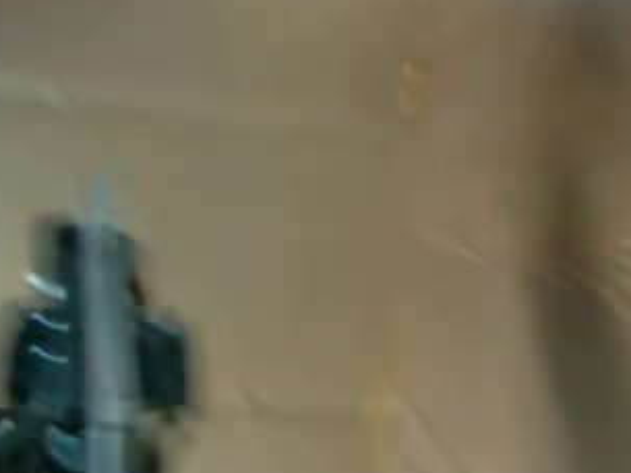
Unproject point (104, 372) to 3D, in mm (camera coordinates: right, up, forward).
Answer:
(-97, -63, 318)

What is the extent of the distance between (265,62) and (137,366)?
1.816ft

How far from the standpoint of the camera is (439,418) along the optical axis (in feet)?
2.230

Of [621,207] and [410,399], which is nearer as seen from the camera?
[621,207]

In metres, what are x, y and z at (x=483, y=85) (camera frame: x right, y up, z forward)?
(0.158, 0.142, 0.620)

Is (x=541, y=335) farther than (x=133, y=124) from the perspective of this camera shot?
No

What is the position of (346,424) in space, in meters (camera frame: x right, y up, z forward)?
(0.042, -0.248, 0.897)

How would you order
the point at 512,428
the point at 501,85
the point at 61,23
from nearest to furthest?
the point at 512,428 < the point at 501,85 < the point at 61,23

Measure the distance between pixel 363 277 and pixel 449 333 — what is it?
21.8cm

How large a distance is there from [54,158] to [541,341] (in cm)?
59.2

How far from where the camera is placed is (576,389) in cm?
43.4

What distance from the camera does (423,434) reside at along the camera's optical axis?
72.7 cm

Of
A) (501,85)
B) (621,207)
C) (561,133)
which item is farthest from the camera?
(501,85)

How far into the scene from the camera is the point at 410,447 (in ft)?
2.508

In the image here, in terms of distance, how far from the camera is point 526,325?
0.509 meters

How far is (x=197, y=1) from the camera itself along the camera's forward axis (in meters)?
0.794

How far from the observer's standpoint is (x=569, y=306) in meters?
0.448

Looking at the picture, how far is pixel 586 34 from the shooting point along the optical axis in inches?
17.53

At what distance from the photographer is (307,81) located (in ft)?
2.698

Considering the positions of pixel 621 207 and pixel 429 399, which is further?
pixel 429 399

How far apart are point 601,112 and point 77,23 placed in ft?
1.994

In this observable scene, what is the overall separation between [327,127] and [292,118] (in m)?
0.045

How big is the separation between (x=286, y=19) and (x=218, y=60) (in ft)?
0.318
